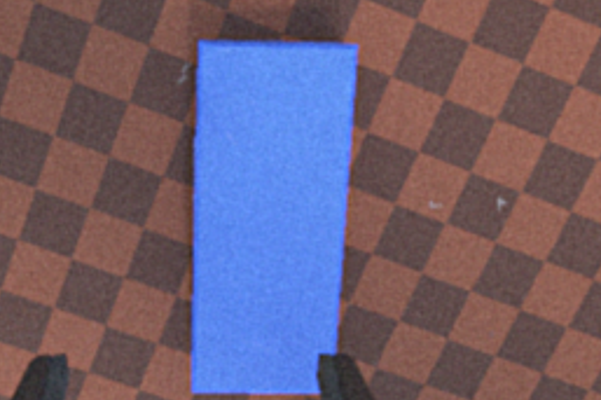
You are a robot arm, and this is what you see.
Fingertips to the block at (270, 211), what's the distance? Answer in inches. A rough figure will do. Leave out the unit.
3
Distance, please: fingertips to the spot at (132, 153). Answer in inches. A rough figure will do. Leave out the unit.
4
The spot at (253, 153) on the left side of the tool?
nope
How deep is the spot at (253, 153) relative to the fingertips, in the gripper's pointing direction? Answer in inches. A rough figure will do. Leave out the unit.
3
